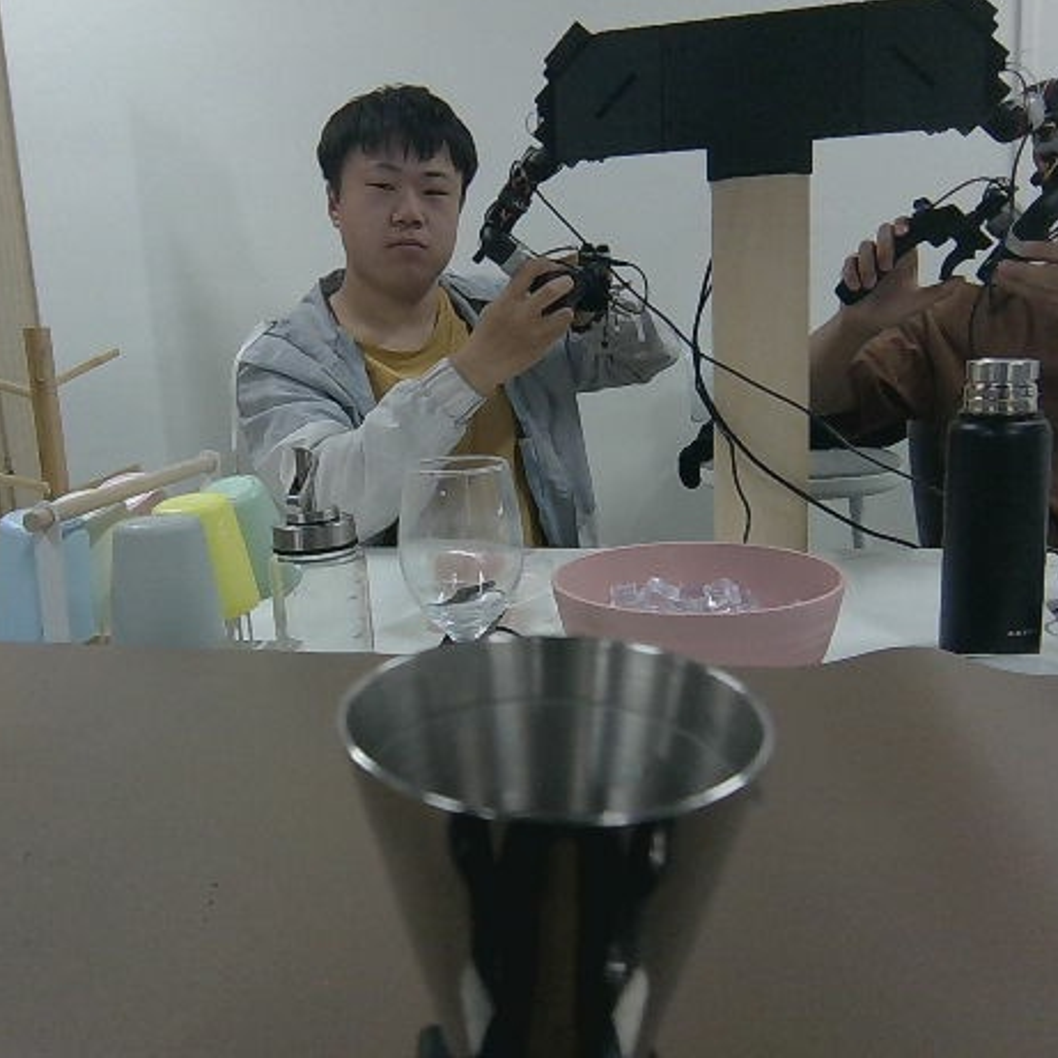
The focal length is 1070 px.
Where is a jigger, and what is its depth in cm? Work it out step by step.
Pixel: (561, 948)
Endpoints: (382, 848), (726, 848)
Size in pixels = 726 - 382 = 344 px
Real size ≈ 5.7 cm
Depth = focal length * real size / size in pixels = 1070 * 5.7 / 344 = 17.7 cm
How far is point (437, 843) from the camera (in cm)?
16.6
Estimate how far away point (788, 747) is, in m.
0.434
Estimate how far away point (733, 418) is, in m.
1.075
